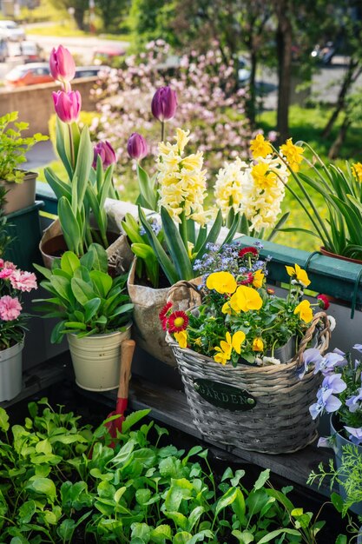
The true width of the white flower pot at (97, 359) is 0.11 m.
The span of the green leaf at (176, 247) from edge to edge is 0.03 m.
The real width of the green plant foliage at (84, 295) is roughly 0.20 m.
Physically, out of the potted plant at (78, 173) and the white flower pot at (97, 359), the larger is the potted plant.
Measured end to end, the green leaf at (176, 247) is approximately 0.15 m.
